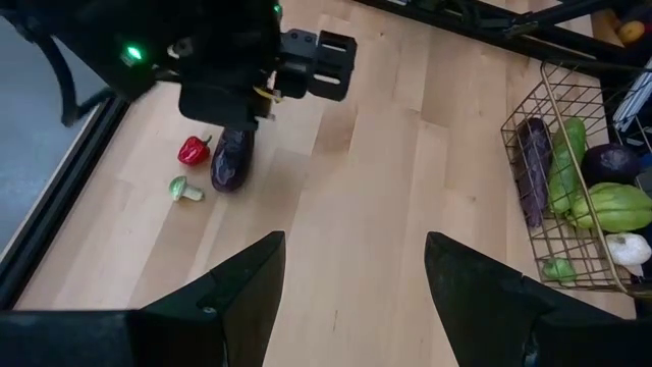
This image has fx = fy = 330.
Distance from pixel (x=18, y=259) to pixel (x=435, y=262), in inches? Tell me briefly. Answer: distance from pixel (x=435, y=262) to pixel (x=18, y=259) is roughly 16.2 in
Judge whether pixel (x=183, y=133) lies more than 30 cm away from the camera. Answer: yes
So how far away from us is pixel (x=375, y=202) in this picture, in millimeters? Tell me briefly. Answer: The z-distance from the camera to pixel (x=375, y=202) is 427 mm.
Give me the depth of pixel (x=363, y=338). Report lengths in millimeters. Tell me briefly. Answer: The estimated depth of pixel (x=363, y=338) from the camera is 363 mm.
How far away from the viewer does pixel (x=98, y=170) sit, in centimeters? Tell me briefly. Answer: From the lens, pixel (x=98, y=170) is about 38.1 cm away.
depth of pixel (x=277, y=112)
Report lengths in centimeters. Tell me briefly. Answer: Seen from the camera, pixel (x=277, y=112) lies at a depth of 45.2 cm.
